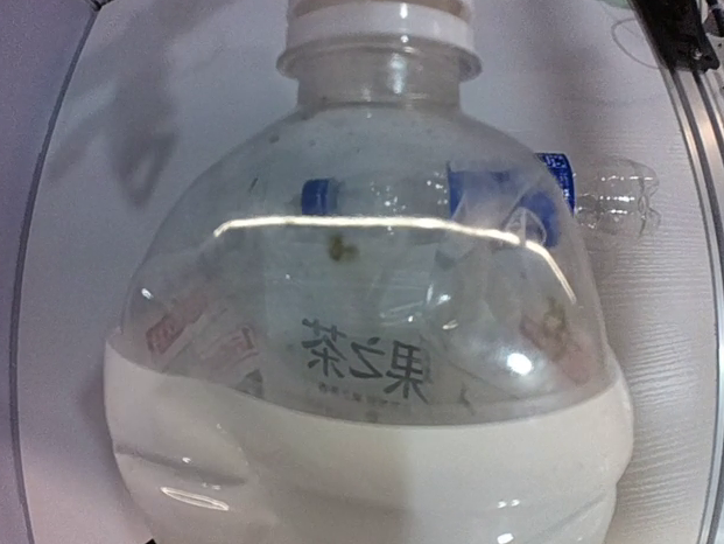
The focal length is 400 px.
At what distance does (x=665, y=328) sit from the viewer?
0.232 meters

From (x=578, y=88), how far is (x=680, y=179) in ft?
0.374

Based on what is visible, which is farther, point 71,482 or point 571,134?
point 71,482

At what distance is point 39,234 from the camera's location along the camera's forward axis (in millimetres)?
363

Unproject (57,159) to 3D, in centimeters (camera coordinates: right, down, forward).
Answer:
(-37.8, -13.9, 37.8)

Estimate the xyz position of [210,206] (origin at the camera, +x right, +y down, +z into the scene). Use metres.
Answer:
(-0.128, -0.056, 0.315)

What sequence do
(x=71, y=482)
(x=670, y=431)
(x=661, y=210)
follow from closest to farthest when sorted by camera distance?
(x=670, y=431) → (x=661, y=210) → (x=71, y=482)

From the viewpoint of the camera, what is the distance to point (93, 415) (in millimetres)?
306

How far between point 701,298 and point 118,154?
21.76 inches

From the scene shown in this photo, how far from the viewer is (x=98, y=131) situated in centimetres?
36.8

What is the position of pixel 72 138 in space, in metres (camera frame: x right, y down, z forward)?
(-0.354, -0.163, 0.378)

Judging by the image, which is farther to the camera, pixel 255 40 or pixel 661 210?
pixel 255 40

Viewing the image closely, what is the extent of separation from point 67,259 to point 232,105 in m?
0.242

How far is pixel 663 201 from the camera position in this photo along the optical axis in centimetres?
24.7

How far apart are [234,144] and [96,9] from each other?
0.455 meters

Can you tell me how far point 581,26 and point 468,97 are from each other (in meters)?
0.150

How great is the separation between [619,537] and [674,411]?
10.4cm

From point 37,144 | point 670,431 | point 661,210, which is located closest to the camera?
point 670,431

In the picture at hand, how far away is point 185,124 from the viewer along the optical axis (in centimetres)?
33.8

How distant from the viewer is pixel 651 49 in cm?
26.6

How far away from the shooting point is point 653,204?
0.248 metres

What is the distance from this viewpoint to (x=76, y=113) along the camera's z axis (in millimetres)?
387

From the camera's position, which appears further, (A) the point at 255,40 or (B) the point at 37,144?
(B) the point at 37,144
